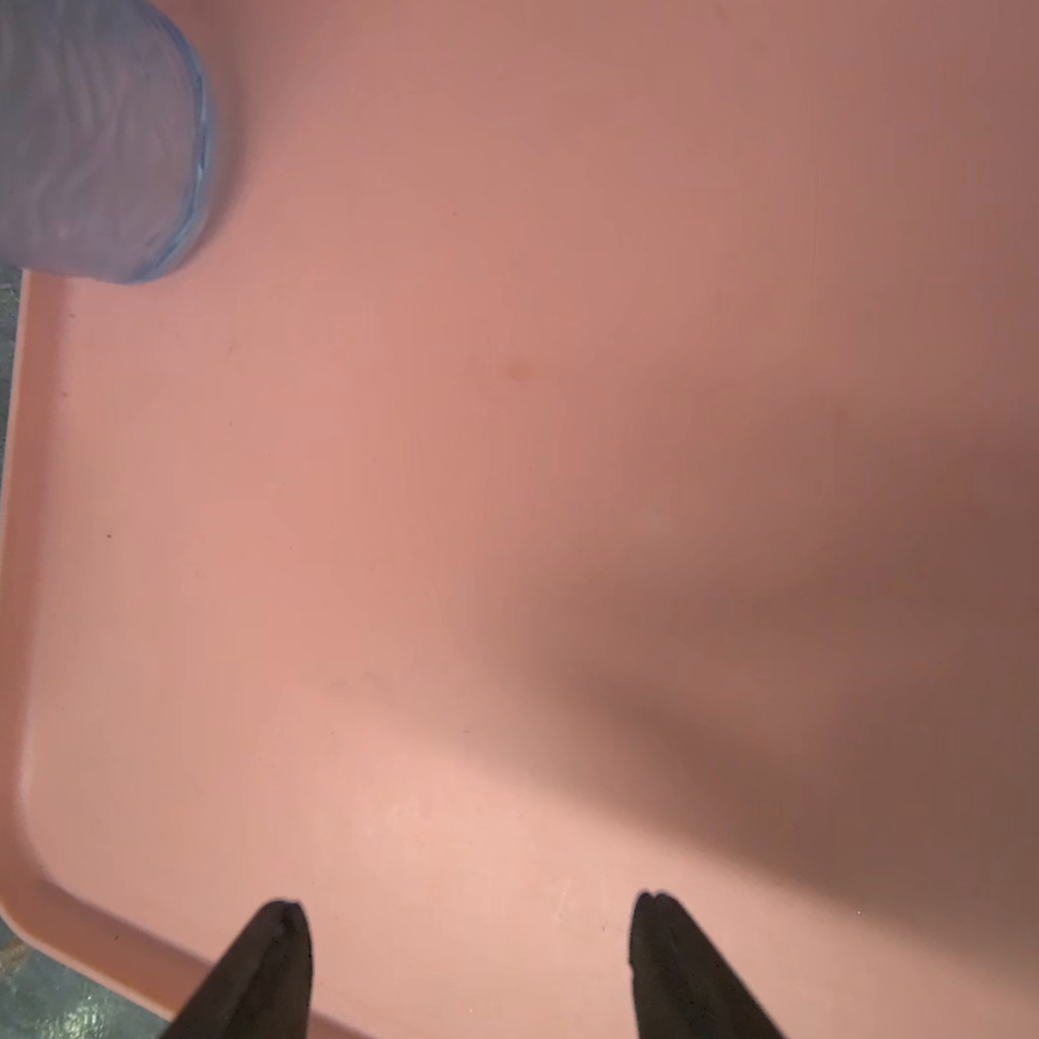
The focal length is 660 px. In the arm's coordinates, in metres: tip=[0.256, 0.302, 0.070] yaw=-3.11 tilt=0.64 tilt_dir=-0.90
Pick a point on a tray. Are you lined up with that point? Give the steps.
Tray: at (565, 480)
Going straight down, the gripper lands at: (564, 804)
Offset right in the image ≈ 0.001 m
Offset up in the image ≈ 0.067 m
Image right, in the arm's axes = (cos(yaw), sin(yaw)) = (cos(-3.11), sin(-3.11)) = (-1.000, -0.032)
Image up, in the arm's axes = (-sin(yaw), cos(yaw)) = (0.032, -1.000)
Move = offset right · image right + offset up · image up = 0.001 · (-1.000, -0.032) + 0.067 · (0.032, -1.000) = (0.001, -0.067) m
New position = tip + move = (0.256, 0.302) + (0.001, -0.067) = (0.257, 0.235) m
Distance to move = √(0.001² + (-0.067)²) = 0.067 m
Lined up (within 0.02 m)? 0.067 ≥ 0.02, so no
